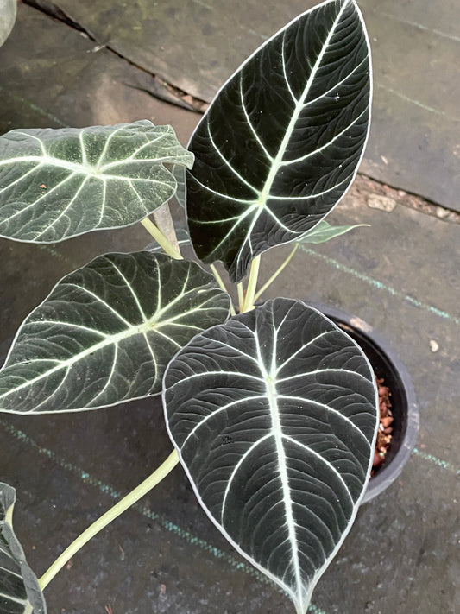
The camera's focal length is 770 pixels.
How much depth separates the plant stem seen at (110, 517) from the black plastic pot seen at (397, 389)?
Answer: About 112 mm
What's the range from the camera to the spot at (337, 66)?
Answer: About 397 mm
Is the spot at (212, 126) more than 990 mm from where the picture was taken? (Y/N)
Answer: N
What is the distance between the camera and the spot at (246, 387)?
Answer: About 408 mm
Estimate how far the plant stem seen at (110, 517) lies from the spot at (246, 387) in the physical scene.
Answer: About 108 mm
